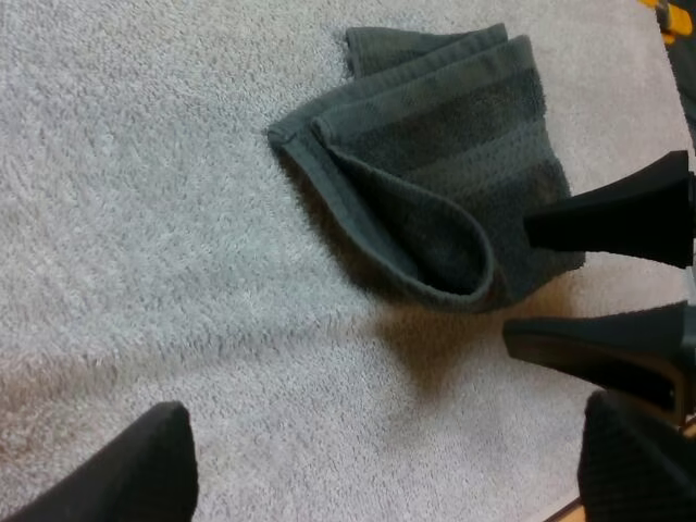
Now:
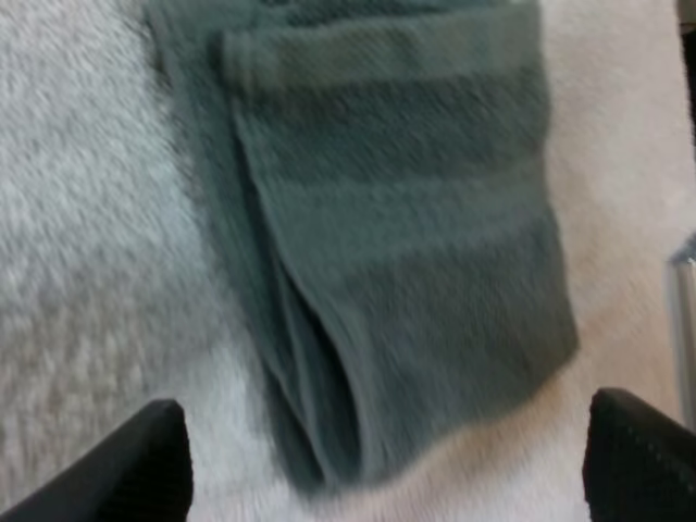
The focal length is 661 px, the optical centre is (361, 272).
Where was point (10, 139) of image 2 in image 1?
[278, 68]
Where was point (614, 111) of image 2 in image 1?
[603, 131]
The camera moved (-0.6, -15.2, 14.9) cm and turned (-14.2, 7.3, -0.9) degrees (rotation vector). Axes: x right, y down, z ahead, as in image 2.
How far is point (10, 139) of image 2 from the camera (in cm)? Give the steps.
Same point in image 1: (278, 68)
Lens distortion: small
Without the rotation = (278, 68) rotated by (14.2, -7.3, 0.9) degrees = (180, -142)
Parallax in y = -142 - 139 = -281 px
Pixels from centre = -142 - 272 = -414 px
Depth = (focal length × move down - pixels from centre × move ahead) / parallax = (661 × (-15.2) - (-414) × 14.9) / (-281) = (-10047.2 - (-6168.6)) / (-281) = -3878.6 / (-281) = 13.8 cm
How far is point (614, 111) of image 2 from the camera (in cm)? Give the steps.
Same point in image 1: (603, 131)
Lens distortion: small
Without the rotation = (603, 131) rotated by (14.2, -7.3, 0.9) degrees = (531, -41)
Parallax in y = -41 - 111 = -152 px
Pixels from centre = -41 - 272 = -313 px
Depth = (focal length × move down - pixels from centre × move ahead) / parallax = (661 × (-15.2) - (-313) × 14.9) / (-152) = (-10047.2 - (-4663.7)) / (-152) = -5383.5 / (-152) = 35.4 cm
